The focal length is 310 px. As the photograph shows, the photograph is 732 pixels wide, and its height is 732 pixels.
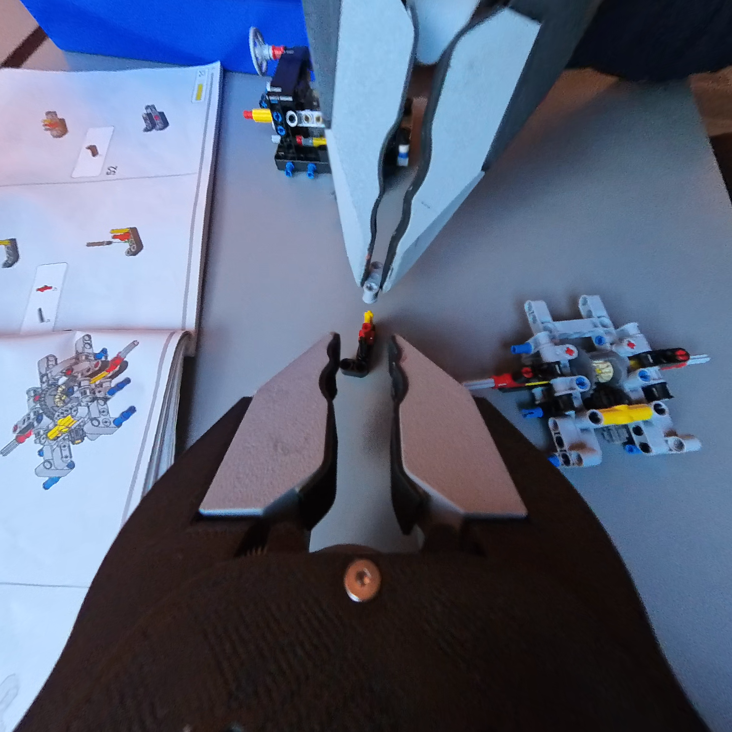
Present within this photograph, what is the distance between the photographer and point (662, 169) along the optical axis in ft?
0.750

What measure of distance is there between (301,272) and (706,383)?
242 mm

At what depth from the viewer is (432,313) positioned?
0.186 meters

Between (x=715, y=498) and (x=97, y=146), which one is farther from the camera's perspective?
(x=97, y=146)

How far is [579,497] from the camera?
6.6cm

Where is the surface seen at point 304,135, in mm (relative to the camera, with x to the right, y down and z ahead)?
(-45, -168, 224)

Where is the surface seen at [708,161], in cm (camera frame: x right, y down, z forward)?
(25.8, -15.4, 23.2)

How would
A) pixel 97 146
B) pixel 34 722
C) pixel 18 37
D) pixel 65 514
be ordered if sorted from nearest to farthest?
1. pixel 34 722
2. pixel 65 514
3. pixel 97 146
4. pixel 18 37

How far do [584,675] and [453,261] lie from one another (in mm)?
194

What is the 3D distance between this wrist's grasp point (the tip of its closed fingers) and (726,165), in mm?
359

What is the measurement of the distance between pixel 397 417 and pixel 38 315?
221mm

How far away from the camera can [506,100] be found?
4.24 inches

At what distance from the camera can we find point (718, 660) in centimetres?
12.8

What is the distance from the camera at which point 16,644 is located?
122 millimetres

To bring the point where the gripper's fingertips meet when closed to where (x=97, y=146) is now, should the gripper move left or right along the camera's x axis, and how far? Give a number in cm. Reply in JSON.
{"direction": "left", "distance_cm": 19.9}

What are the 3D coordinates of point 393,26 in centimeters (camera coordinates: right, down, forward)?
(0.9, -11.0, 9.9)

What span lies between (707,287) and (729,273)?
2.2cm

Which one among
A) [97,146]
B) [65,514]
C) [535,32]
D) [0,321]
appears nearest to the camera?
[535,32]

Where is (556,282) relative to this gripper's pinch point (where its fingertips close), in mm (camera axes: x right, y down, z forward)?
(120, -38, 41)

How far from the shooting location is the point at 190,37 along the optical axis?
0.820 feet

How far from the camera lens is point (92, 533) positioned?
13.4cm

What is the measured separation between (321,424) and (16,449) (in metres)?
0.161

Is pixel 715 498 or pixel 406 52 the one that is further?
pixel 715 498

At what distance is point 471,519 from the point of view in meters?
0.063

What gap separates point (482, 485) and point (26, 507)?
0.631 ft

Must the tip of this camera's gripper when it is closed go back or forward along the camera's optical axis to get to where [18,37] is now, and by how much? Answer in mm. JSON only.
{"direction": "forward", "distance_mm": 133}

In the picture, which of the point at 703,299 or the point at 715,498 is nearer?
the point at 715,498
